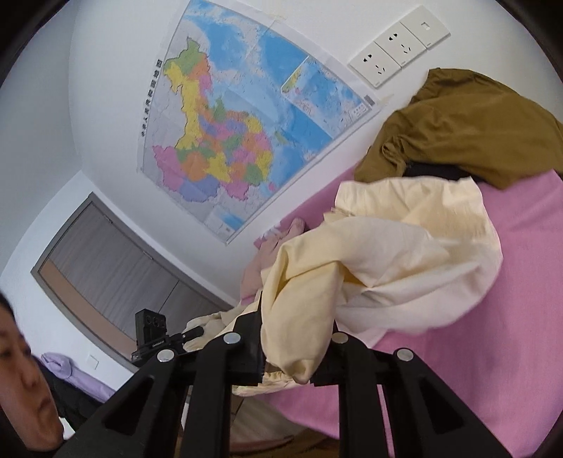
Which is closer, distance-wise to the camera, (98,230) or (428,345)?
(428,345)

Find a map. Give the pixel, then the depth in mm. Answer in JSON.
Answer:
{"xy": [239, 123], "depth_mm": 559}

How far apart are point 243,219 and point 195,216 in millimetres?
309

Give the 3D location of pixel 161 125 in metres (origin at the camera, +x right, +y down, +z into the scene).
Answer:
(-0.461, -0.447, 0.646)

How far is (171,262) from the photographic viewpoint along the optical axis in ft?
5.22

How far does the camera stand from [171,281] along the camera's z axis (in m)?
1.57

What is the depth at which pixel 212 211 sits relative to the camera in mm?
940

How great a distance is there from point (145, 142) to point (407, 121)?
96.6cm

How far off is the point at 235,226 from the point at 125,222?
3.861 feet

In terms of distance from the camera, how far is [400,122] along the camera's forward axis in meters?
0.35

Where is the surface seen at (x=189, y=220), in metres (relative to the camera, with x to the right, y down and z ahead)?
(-0.499, -0.122, 1.081)

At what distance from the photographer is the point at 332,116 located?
1.497 feet

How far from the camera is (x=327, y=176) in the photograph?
1.956 feet

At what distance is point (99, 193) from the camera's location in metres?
1.33

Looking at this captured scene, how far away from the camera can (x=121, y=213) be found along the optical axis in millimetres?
1415

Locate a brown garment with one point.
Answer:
[475,123]

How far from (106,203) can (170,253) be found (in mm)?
747

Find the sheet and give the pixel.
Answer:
(528,282)

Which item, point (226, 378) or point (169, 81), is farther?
point (169, 81)
